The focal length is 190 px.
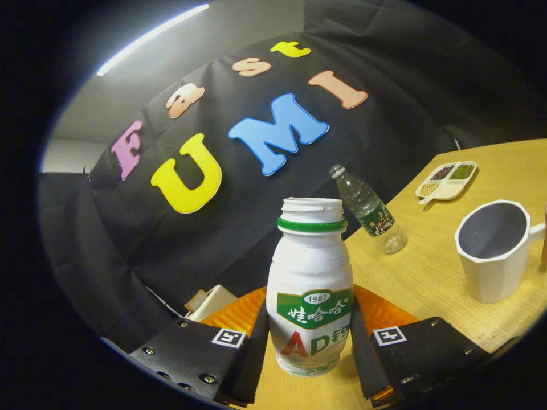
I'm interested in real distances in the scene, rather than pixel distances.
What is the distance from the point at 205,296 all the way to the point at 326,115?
2.810 feet

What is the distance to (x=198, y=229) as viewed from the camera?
69.1 cm

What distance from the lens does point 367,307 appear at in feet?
0.288

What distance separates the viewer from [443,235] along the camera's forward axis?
22.8 cm

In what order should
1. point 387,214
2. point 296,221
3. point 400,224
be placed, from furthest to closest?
point 400,224 → point 387,214 → point 296,221

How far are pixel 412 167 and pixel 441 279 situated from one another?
0.693 m

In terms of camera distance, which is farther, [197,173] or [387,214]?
[197,173]

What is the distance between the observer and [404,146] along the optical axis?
0.650 m

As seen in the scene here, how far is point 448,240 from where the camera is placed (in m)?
0.209

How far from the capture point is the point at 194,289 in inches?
26.80

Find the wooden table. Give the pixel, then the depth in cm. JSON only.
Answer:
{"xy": [432, 273], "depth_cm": 18.8}

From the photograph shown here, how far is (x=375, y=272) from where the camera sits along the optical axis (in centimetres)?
30.3

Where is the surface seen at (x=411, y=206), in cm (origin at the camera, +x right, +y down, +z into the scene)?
(37.4, 0.1, 41.3)

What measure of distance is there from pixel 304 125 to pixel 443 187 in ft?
1.873

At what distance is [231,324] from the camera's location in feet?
0.268

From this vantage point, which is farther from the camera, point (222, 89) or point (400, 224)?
point (222, 89)

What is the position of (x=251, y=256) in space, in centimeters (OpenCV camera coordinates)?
(-8.7, 21.6, 66.8)

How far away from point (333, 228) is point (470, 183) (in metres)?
0.456
